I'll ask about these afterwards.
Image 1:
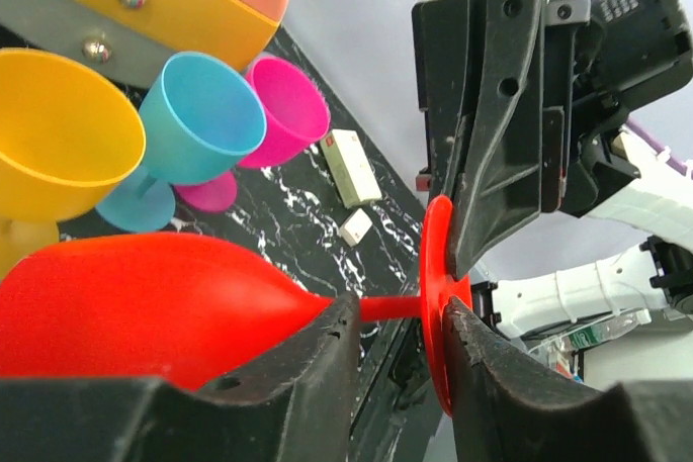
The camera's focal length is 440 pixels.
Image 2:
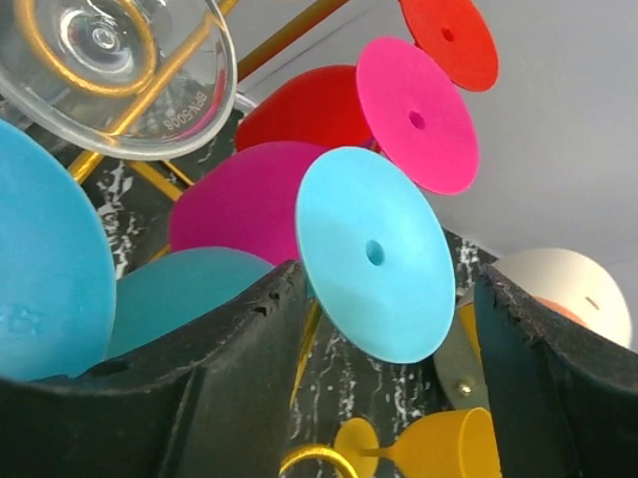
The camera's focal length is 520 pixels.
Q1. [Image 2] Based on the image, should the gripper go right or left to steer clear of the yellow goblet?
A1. Left

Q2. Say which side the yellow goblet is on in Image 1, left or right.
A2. Left

